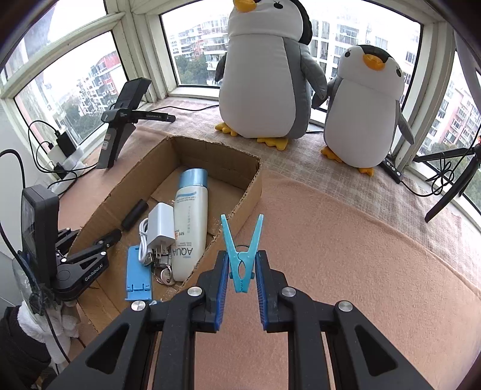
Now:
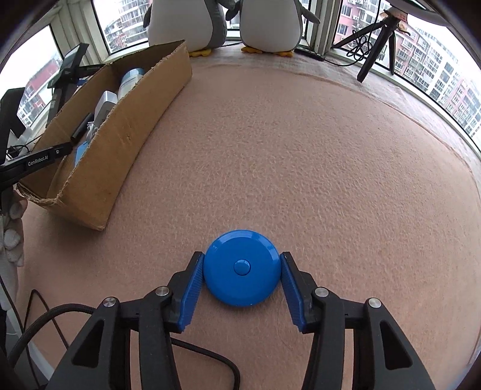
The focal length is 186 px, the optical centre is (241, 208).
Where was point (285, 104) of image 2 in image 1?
[339, 282]
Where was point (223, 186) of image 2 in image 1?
[254, 361]
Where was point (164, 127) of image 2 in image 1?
hidden
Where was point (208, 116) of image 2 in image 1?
hidden
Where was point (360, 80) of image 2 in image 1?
[427, 220]
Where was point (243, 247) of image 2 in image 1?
out of view
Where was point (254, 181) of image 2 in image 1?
[277, 363]
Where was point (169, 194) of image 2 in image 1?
[212, 351]
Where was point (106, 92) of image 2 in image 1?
[160, 207]
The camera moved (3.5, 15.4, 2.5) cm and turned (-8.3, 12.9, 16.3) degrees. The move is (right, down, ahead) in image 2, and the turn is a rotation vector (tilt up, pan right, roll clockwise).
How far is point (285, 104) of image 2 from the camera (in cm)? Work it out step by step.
In image 1: (339, 282)
Lens distortion: too large to triangulate
Estimated depth ≈ 19.4 cm
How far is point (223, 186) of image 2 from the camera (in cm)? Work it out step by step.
In image 1: (254, 361)
Lens distortion: too large to triangulate
Estimated depth ≈ 15.0 cm
